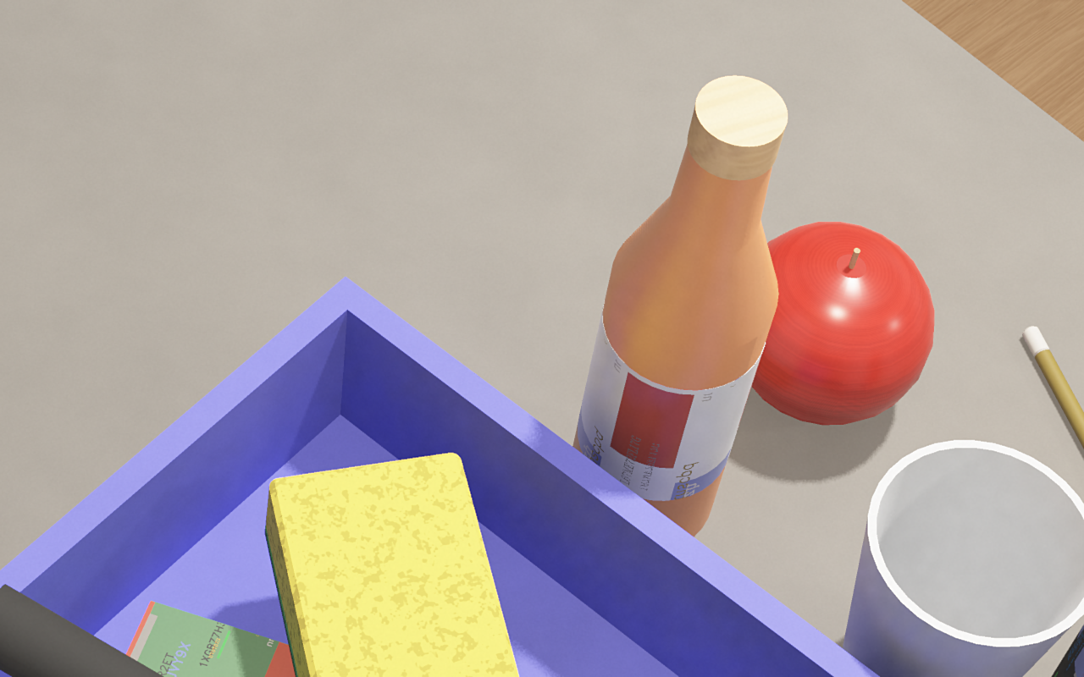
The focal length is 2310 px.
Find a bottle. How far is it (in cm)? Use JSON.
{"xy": [688, 312], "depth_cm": 79.1}
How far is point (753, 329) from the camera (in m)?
0.803
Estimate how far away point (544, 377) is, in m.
0.955
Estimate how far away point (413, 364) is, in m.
0.864
